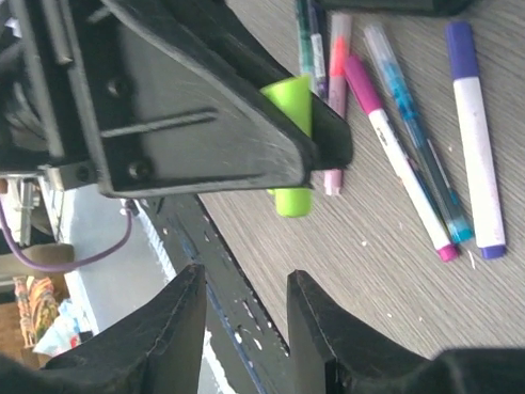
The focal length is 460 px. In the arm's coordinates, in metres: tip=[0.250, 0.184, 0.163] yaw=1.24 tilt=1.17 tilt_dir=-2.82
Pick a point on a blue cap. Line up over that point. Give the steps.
Blue cap: pixel (458, 31)
Spot straight below the gripper: (478, 251)
Offset right in the image ~ -0.012 m
Offset up in the image ~ 0.111 m
Image right, in the arm's axes = (cos(yaw), sin(yaw)) = (cos(1.24), sin(1.24)) = (0.325, 0.946)
Image up, in the arm's axes = (-sin(yaw), cos(yaw)) = (-0.946, 0.325)
Move = offset right * image right + offset up * image up = -0.012 * (0.325, 0.946) + 0.111 * (-0.946, 0.325) = (-0.109, 0.025) m
Target = tip + move = (0.250, 0.184) + (-0.109, 0.025) = (0.141, 0.209) m
Length of the move = sqrt((-0.109)**2 + 0.025**2) = 0.112 m
Lined up already (within 0.02 m)? 0.112 >= 0.02, so no
